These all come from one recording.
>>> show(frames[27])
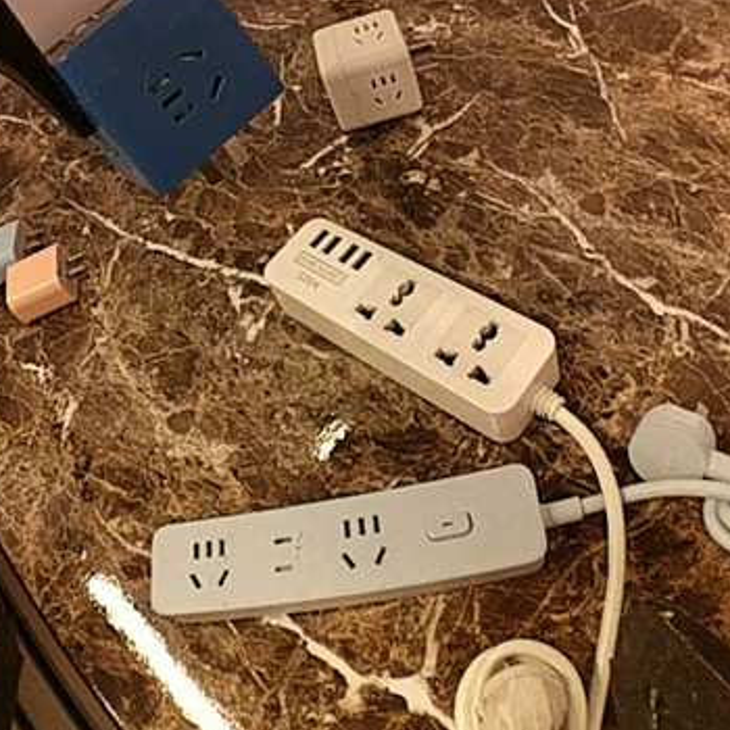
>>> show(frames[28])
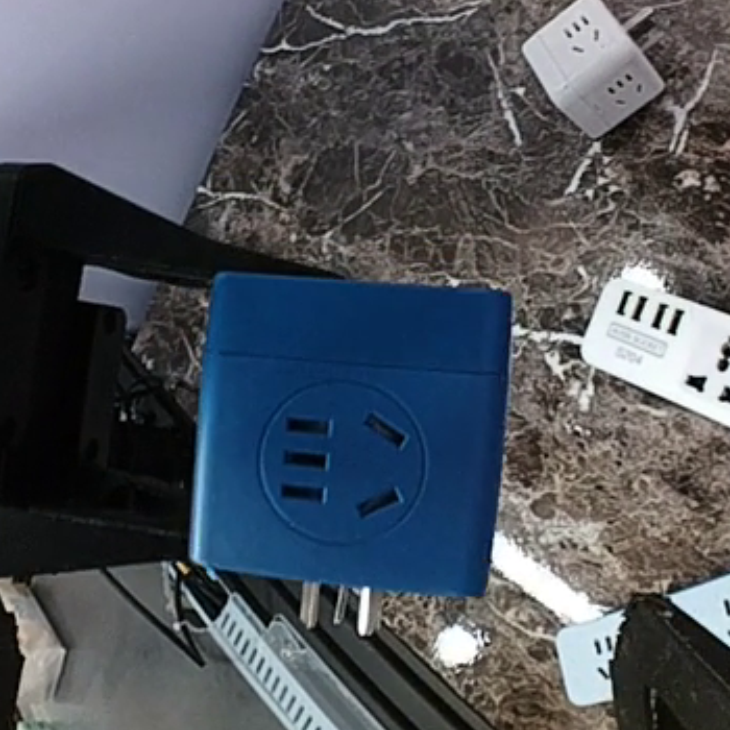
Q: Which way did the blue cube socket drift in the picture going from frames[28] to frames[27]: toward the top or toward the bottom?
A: toward the top
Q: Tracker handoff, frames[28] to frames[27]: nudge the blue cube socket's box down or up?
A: up
